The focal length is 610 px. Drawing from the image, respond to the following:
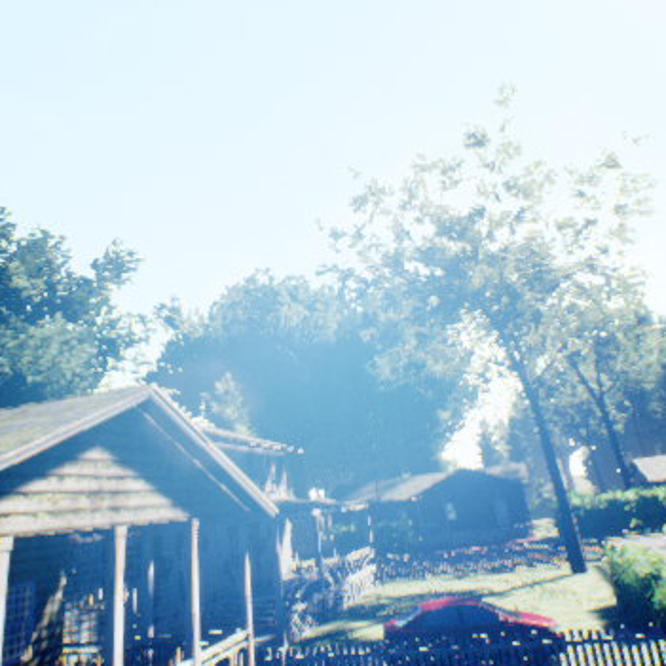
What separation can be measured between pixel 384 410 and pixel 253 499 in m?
67.3

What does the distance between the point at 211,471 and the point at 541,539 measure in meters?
46.3

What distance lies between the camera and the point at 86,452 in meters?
9.78

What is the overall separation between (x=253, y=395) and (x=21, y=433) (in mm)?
71190

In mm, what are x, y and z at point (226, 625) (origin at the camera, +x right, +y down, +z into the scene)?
(-4809, 12965, 29024)

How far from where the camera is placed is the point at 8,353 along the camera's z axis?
137 feet

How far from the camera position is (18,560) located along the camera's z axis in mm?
14696

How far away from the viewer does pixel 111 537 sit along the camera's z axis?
406 inches

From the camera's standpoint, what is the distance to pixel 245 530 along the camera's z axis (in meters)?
15.0

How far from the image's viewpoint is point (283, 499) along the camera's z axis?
35.1m

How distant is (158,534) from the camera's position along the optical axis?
24.9 meters

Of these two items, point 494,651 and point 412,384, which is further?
point 412,384

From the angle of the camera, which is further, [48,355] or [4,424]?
[48,355]

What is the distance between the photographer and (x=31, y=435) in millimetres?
8108

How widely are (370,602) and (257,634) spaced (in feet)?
22.5

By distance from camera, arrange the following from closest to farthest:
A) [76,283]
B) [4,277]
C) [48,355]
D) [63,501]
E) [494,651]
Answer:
[63,501], [494,651], [48,355], [4,277], [76,283]

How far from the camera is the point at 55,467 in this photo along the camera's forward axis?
909cm

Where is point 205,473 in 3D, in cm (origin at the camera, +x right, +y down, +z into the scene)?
(-274, 294, 1346)

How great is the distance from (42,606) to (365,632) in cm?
1237

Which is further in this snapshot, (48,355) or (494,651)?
(48,355)

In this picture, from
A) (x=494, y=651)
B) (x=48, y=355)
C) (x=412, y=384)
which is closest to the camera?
(x=494, y=651)

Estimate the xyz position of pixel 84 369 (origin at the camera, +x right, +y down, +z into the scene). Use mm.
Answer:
(-16008, 2120, 39578)

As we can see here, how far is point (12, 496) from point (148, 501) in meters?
3.26
